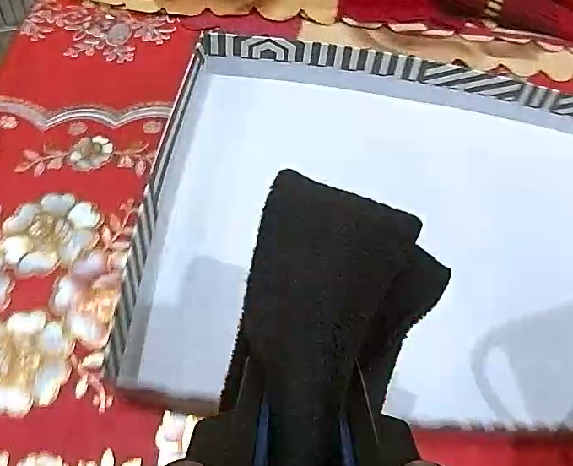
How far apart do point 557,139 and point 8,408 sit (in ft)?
1.287

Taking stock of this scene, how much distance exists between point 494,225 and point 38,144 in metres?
0.294

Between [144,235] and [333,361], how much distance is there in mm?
163

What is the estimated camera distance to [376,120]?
1.090 ft

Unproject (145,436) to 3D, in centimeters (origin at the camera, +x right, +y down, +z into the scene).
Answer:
(-6.7, 9.5, 22.7)

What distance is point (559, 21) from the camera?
40.8 centimetres

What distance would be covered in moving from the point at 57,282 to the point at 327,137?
18.3 cm

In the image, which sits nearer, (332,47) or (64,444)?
(64,444)

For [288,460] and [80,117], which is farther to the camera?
[80,117]

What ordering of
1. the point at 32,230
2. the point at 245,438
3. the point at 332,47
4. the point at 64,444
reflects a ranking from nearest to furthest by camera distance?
the point at 245,438, the point at 64,444, the point at 32,230, the point at 332,47

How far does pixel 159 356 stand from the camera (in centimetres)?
24.5

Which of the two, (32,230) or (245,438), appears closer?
(245,438)

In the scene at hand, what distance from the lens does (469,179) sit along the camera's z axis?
0.314 m

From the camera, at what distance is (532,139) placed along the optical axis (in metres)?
0.340

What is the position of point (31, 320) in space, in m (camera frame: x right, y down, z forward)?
(-0.136, 0.045, 0.251)

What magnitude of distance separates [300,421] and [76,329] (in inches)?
7.38

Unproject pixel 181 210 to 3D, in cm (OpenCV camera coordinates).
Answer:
(-5.9, -1.3, 28.9)

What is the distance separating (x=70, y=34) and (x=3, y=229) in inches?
7.31

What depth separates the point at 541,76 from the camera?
38.6cm

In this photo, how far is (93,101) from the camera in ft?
1.102

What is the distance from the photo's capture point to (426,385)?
244mm

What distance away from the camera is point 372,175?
31.0cm

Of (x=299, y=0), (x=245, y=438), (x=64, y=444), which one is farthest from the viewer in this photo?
(x=299, y=0)
